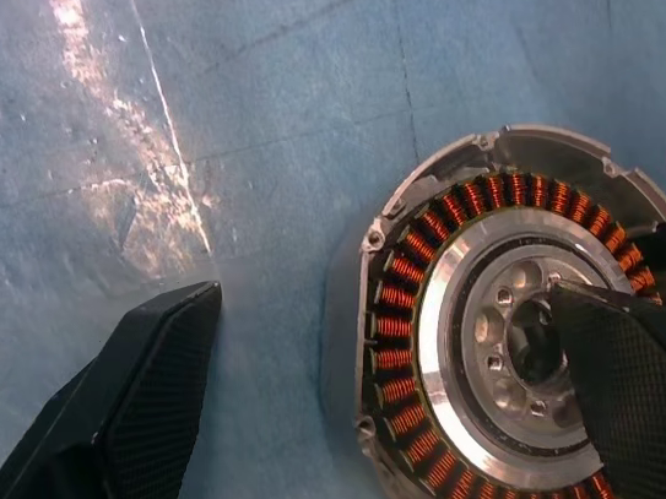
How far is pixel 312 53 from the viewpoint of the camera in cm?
12.6

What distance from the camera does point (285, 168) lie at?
119 millimetres

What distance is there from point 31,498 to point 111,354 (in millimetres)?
20

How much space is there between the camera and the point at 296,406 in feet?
0.365

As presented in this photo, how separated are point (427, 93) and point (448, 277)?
0.200 feet

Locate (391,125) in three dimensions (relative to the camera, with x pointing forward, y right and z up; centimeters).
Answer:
(13.1, 1.6, 3.4)

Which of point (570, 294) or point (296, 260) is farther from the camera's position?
point (296, 260)

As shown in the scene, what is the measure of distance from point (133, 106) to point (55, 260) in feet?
0.125

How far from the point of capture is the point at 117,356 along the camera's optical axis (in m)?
0.068

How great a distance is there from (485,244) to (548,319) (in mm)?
20

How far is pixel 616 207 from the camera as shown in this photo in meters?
0.123

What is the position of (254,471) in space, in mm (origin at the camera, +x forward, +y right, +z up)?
(106, -17, -49)

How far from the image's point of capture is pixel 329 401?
110 mm

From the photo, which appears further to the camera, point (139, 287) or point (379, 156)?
point (379, 156)

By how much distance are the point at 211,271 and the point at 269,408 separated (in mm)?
34

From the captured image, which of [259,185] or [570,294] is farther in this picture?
[259,185]

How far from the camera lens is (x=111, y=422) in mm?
59

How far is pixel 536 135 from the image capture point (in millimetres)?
115

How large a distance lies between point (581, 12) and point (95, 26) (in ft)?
0.499

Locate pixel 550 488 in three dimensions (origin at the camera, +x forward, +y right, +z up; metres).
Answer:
(0.101, 0.045, -0.050)

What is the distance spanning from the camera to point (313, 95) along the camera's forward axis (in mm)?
124
